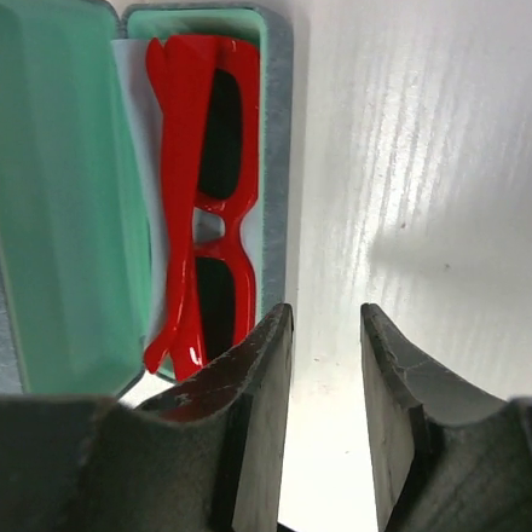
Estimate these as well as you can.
Quick sanity check: is the case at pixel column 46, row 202 closer than 5.4 cm to the end effector tips?
[A] No
[B] Yes
A
